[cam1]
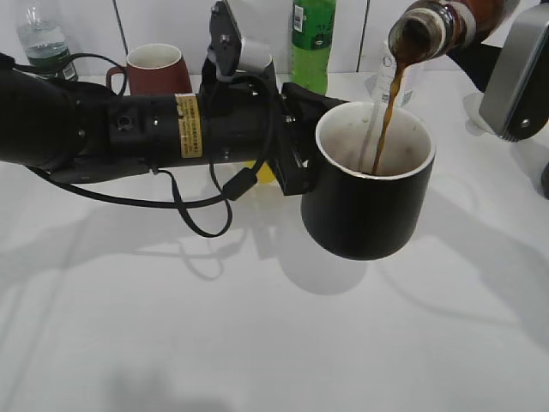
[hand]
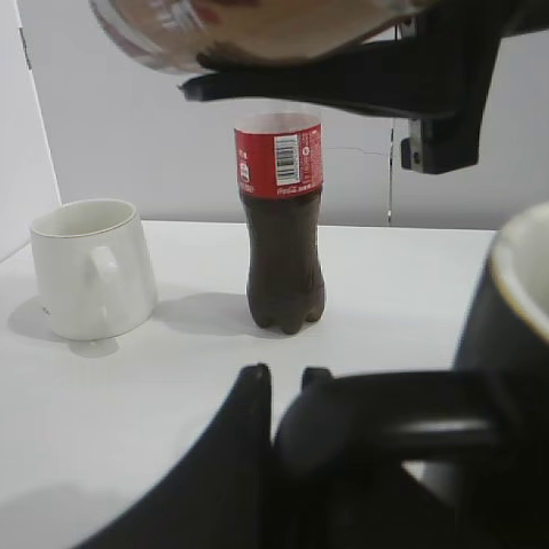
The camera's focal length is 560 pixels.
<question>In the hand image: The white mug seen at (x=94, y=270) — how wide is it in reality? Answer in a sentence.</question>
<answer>The white mug seen at (x=94, y=270) measures 0.084 m across.</answer>
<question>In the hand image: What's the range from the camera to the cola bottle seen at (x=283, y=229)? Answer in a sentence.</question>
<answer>The distance between the lens and the cola bottle seen at (x=283, y=229) is 0.402 m.</answer>
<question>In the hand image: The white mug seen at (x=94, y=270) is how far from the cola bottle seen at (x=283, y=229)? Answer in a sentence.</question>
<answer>Taking depth into account, the cola bottle seen at (x=283, y=229) and the white mug seen at (x=94, y=270) are 0.140 m apart.</answer>
